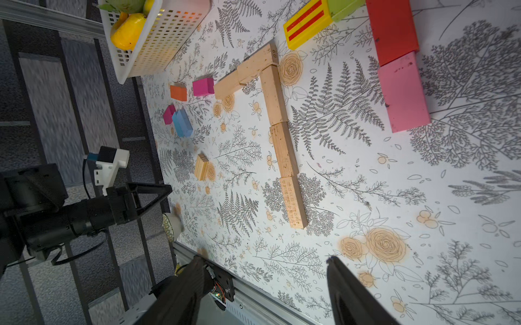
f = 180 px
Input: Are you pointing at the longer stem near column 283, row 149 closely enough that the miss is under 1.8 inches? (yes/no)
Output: yes
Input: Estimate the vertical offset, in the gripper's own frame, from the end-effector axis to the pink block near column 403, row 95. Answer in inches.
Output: up by 2.6 inches
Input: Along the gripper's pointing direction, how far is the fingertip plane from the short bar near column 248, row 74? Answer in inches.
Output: about 10.0 inches
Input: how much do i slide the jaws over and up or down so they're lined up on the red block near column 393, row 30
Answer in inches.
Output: right by 4.5 inches and up by 4.5 inches
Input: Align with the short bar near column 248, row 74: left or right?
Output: left
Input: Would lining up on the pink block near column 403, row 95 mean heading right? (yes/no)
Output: yes
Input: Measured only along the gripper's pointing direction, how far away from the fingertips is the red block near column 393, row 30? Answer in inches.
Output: about 5.3 inches
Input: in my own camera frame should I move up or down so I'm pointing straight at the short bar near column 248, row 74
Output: up
